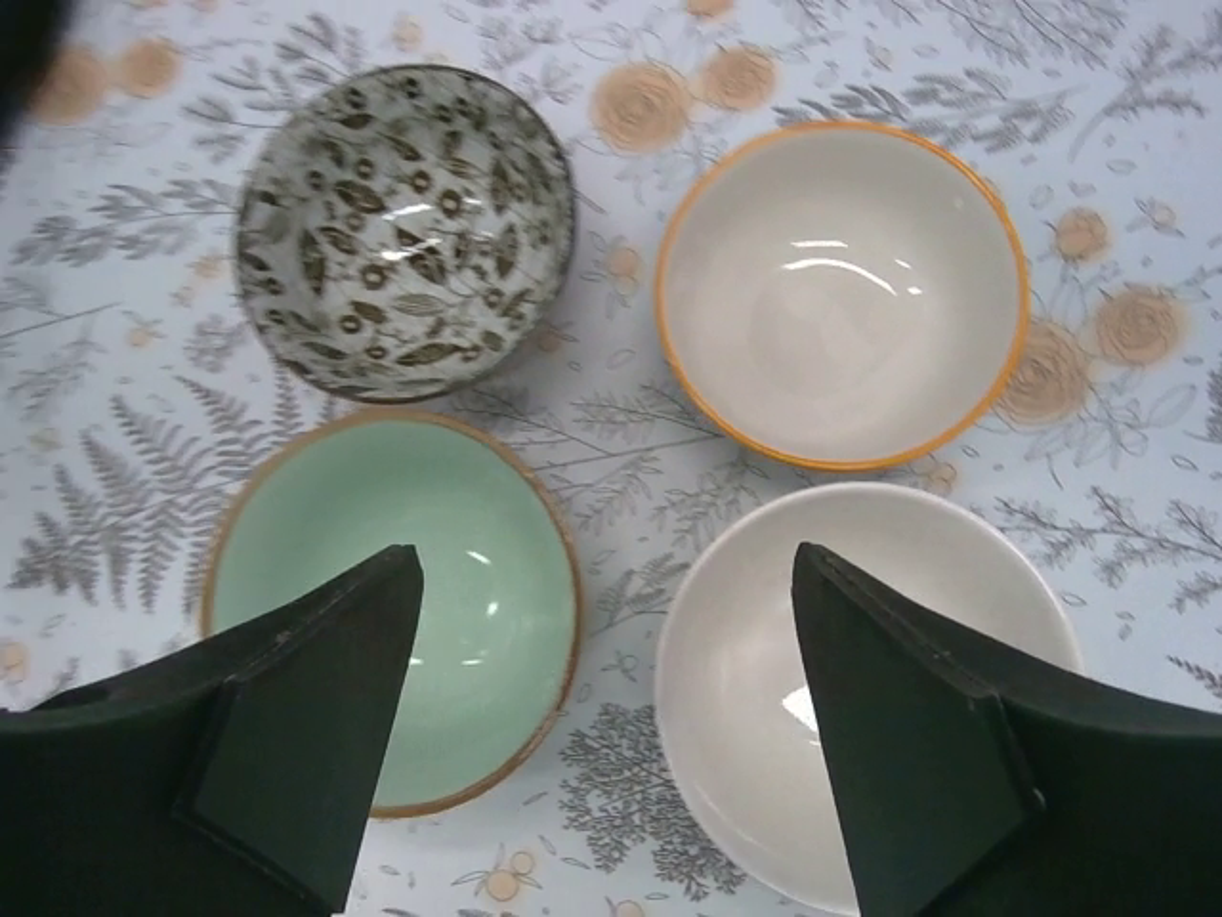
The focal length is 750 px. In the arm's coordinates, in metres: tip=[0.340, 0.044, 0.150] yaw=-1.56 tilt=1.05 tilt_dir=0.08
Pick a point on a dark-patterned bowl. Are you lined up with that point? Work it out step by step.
Dark-patterned bowl: at (405, 224)
Going straight down, the gripper lands at: (656, 580)
Error right in the picture ≈ -0.095 m
Error up in the picture ≈ 0.136 m
Picture right, in the arm's axes = (cos(yaw), sin(yaw)) = (cos(-1.56), sin(-1.56)) = (0.011, -1.000)
Picture up, in the arm's axes = (-sin(yaw), cos(yaw)) = (1.000, 0.011)
Move = error right · picture right + error up · picture up = -0.095 · (0.011, -1.000) + 0.136 · (1.000, 0.011) = (0.135, 0.096) m
Target = tip + move = (0.340, 0.044) + (0.135, 0.096) = (0.475, 0.140) m
Distance to move = √(0.135² + 0.096²) = 0.166 m
Lined up (within 0.02 m)? 0.166 ≥ 0.02, so no
